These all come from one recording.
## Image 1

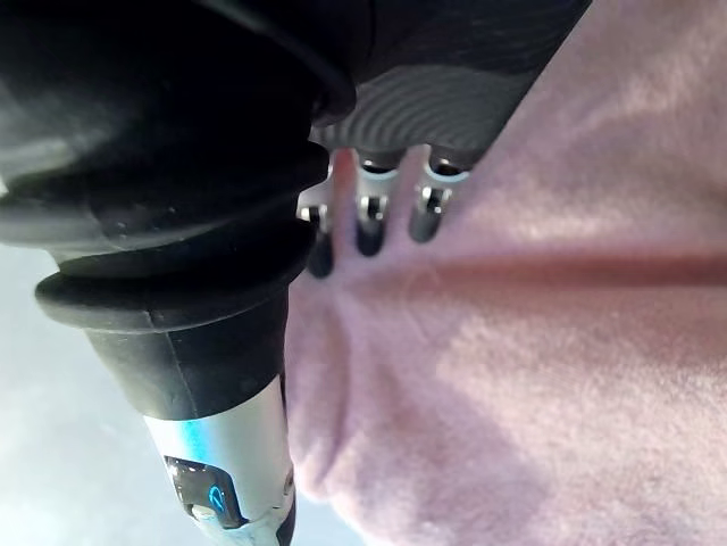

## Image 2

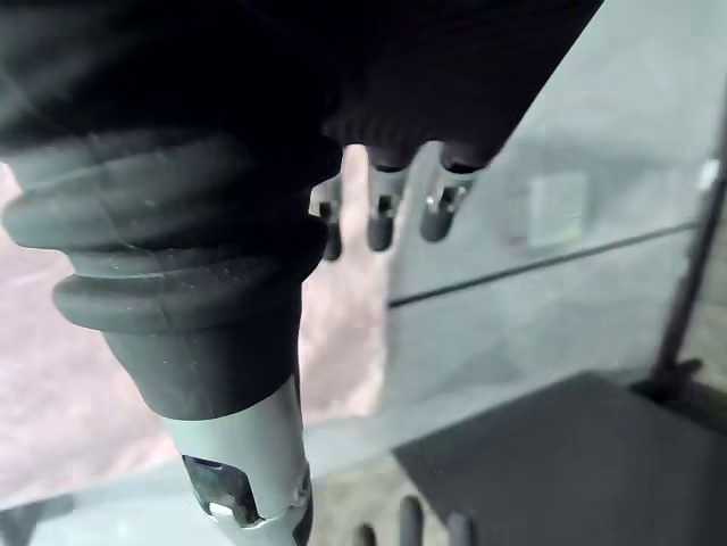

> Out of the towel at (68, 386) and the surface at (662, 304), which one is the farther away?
The farther one is the surface at (662, 304).
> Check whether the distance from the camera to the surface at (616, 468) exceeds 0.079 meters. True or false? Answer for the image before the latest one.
true
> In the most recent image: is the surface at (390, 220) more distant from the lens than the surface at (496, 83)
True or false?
true
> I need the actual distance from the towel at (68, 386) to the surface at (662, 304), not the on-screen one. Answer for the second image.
About 0.953 meters, straight-line.
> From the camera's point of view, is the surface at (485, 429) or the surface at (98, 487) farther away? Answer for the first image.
That's the surface at (98, 487).
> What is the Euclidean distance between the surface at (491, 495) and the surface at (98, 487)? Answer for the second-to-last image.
That's roughly 0.342 meters.
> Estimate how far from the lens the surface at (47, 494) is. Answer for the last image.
Estimated at 0.359 meters.
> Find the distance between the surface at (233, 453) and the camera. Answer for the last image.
0.079 meters from the camera.
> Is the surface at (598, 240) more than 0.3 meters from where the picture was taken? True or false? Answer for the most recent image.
true
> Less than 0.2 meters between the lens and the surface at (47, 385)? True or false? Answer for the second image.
false
